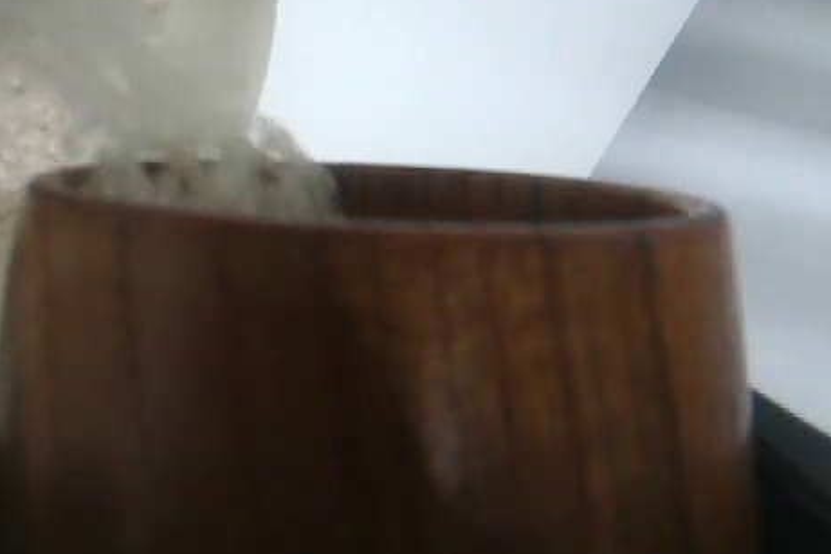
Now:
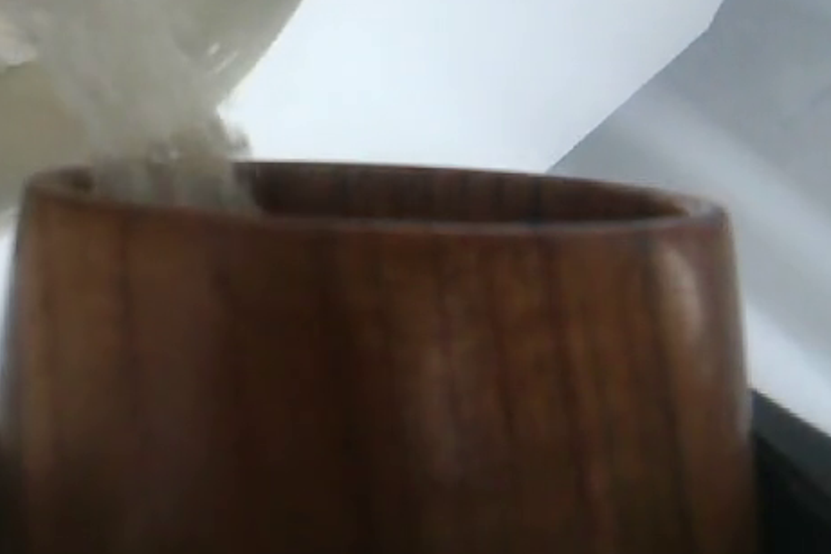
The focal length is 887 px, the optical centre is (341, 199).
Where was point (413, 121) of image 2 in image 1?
[469, 104]
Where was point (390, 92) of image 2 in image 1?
[432, 87]
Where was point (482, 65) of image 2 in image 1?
[518, 29]
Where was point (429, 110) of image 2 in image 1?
[481, 89]
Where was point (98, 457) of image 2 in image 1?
on the gripper
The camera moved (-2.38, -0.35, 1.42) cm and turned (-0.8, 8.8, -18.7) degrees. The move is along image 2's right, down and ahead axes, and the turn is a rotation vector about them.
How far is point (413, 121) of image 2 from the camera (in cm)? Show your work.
Match in image 1: (469, 104)
Lens distortion: small
With the camera's turn undone = (469, 104) rotated by (0.8, -8.8, 18.7) degrees = (360, 117)
Shift in x = 360 - 413 = -53 px
Pixels from centre = 360 - 341 = 19 px
Depth = (focal length * move right - pixels from centre * move ahead) / shift = (887 * (-2.38) - 19 * 1.42) / (-53) = (-2111.06 - 26.98) / (-53) = -2138.04 / (-53) = 40.3 cm
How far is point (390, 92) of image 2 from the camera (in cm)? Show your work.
Match in image 1: (432, 87)
Lens distortion: small
With the camera's turn undone = (432, 87) rotated by (0.8, -8.8, 18.7) degrees = (331, 88)
Shift in x = 331 - 390 = -59 px
Pixels from centre = 331 - 341 = -10 px
Depth = (focal length * move right - pixels from centre * move ahead) / shift = (887 * (-2.38) - (-10) * 1.42) / (-59) = (-2111.06 - (-14.2)) / (-59) = -2096.86 / (-59) = 35.5 cm
